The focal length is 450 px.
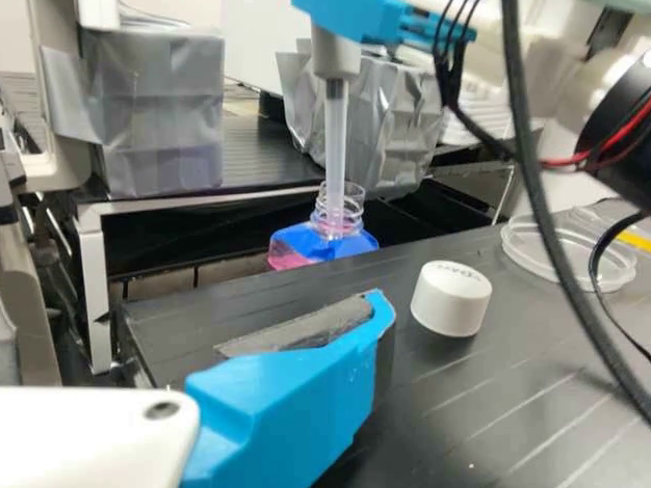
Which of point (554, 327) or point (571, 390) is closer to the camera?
point (571, 390)

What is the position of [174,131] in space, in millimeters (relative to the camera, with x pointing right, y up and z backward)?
(-108, 81, -328)

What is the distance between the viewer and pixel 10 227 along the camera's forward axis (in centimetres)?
29.6

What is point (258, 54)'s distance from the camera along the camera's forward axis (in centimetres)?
61.0

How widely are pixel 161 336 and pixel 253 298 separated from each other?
53mm

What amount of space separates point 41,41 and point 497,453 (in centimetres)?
33.0

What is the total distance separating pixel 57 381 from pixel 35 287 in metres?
0.086

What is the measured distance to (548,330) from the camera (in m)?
0.264

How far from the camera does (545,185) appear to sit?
2.408 ft

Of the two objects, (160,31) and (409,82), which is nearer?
(160,31)

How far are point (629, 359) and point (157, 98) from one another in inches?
12.98

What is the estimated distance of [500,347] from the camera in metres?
0.243

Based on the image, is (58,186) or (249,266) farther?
(249,266)

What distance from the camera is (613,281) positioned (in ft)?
1.036

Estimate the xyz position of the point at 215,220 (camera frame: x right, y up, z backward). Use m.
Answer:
(-0.126, 0.027, -0.523)

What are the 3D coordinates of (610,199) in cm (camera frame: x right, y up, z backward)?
(33.4, 5.2, -53.6)

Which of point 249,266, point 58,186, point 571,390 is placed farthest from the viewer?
point 249,266

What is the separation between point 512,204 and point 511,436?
649mm

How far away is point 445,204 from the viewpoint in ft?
2.506

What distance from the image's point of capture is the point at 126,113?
0.305 m

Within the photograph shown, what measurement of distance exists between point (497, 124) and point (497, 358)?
1.201 feet

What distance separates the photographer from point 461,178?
747 millimetres

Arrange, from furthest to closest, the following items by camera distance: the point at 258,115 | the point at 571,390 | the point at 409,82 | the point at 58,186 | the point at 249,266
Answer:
1. the point at 258,115
2. the point at 249,266
3. the point at 409,82
4. the point at 58,186
5. the point at 571,390
